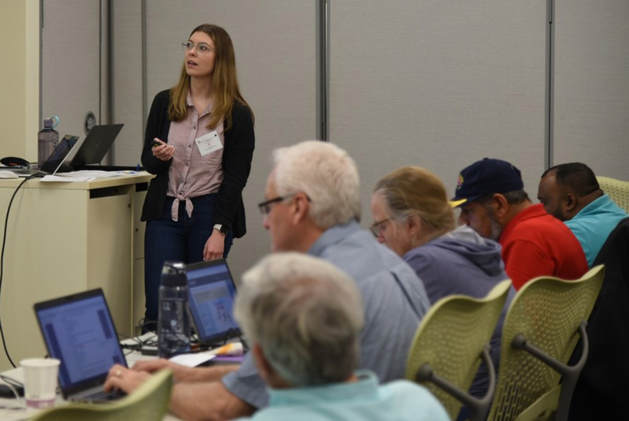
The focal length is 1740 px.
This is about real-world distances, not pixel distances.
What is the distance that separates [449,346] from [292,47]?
7.82 meters

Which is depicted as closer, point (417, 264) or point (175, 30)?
point (417, 264)

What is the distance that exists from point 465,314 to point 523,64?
24.3ft

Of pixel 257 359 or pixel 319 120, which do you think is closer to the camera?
pixel 257 359

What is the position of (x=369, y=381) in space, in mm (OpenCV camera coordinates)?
(79, 247, 2510)

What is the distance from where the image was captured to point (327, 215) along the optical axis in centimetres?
423

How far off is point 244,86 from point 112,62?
3.38 ft

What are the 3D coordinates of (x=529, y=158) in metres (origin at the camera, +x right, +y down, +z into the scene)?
(1.41, -0.34, 11.37)

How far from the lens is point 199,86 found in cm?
869

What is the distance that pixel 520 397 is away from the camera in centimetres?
515

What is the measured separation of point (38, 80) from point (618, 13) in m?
3.69

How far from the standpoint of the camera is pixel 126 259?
868cm

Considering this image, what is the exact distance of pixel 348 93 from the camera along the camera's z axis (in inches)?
458

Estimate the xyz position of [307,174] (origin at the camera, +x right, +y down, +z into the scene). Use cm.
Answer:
(-2, -9, 426)

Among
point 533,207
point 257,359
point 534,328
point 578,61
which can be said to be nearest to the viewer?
point 257,359

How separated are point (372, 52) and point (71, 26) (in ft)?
6.52

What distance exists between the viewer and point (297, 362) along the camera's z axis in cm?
246

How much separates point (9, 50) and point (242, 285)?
7.69 meters

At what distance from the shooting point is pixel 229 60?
8695 mm

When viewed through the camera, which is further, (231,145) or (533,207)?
(231,145)

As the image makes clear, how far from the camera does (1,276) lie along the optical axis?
7961 millimetres

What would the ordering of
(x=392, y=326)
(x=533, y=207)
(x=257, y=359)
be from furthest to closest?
(x=533, y=207), (x=392, y=326), (x=257, y=359)

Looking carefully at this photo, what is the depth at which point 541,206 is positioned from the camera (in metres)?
6.82
